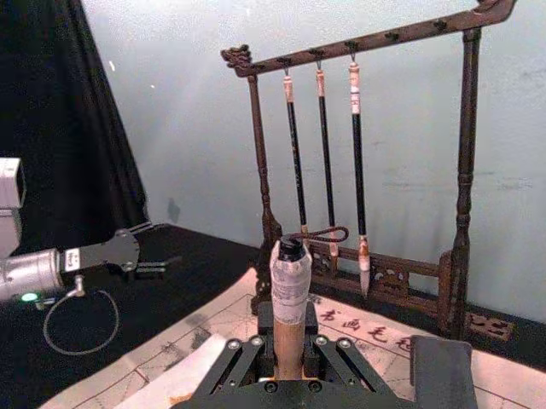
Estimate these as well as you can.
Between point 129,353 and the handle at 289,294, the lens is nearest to the handle at 289,294.
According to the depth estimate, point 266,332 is 14 cm from the camera.
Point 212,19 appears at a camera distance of 62 cm.
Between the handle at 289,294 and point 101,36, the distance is 104 cm.
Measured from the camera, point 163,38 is 73 cm away.
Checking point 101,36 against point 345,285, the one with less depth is point 345,285.
